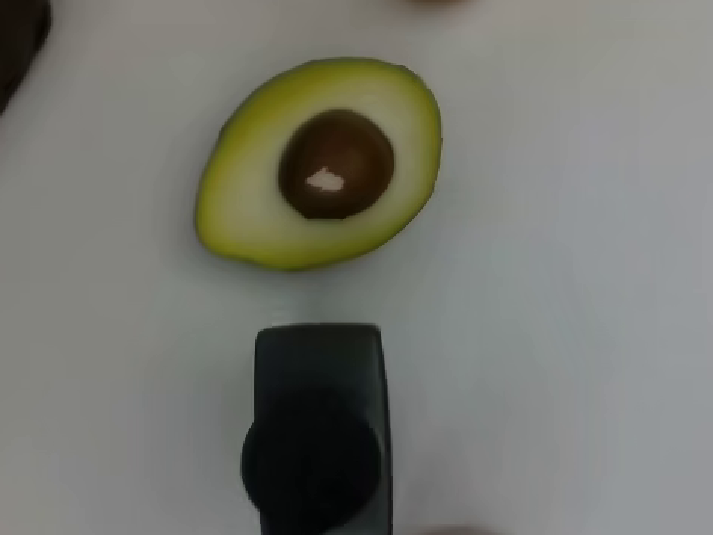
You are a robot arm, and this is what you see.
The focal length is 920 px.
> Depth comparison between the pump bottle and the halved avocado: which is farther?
the halved avocado
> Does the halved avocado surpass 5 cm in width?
yes
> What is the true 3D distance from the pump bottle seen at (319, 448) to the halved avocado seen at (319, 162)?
12.1 cm
